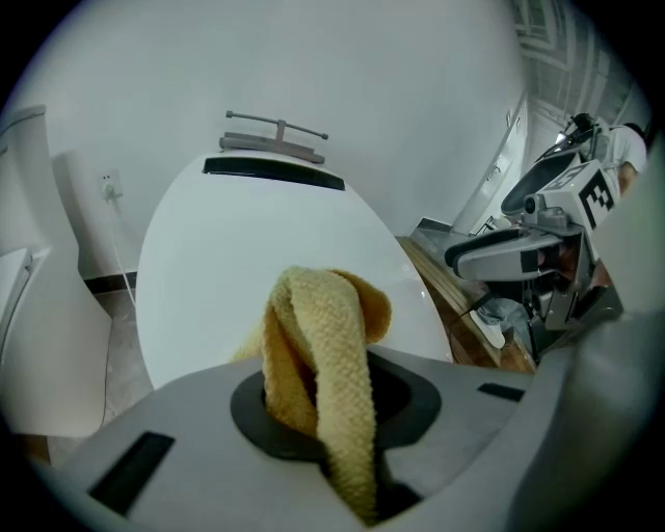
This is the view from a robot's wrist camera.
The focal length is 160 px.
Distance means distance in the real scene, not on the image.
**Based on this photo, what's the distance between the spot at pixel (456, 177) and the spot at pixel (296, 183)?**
1389 mm

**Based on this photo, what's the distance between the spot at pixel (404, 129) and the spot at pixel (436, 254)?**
891 mm

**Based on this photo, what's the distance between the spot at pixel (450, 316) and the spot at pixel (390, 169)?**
847 mm

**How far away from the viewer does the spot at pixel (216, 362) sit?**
91 mm

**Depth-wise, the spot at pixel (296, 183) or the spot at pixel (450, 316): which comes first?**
the spot at pixel (296, 183)

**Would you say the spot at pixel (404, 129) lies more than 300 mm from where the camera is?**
yep

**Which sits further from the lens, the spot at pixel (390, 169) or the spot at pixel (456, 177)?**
the spot at pixel (456, 177)

